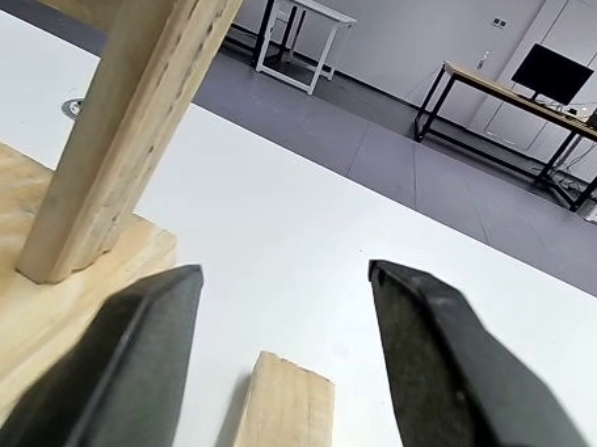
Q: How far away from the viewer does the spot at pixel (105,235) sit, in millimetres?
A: roughly 157 millimetres
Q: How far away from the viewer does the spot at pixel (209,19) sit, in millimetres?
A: roughly 125 millimetres
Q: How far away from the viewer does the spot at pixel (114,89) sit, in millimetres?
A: roughly 124 millimetres
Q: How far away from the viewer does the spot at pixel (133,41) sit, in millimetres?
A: roughly 118 millimetres
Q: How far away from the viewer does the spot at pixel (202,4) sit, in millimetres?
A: roughly 118 millimetres
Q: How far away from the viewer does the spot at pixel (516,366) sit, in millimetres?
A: roughly 60 millimetres
